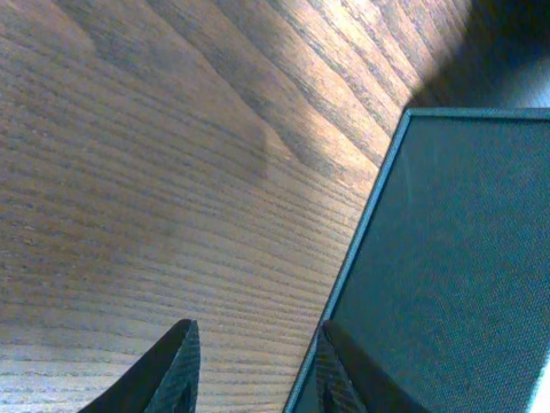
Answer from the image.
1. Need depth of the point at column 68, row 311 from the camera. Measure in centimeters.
10.3 cm.
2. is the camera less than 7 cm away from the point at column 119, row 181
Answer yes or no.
No.
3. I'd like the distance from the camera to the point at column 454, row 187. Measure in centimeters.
Its depth is about 15.4 cm.
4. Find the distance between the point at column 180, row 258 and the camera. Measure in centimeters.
About 12.2 cm from the camera.
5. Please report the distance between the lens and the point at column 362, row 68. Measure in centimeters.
15.4 cm, roughly.
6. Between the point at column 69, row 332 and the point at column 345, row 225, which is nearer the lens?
It looks like the point at column 69, row 332 is nearer.
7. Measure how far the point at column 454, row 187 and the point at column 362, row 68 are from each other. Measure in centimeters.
Somewhere around 6.1 cm.
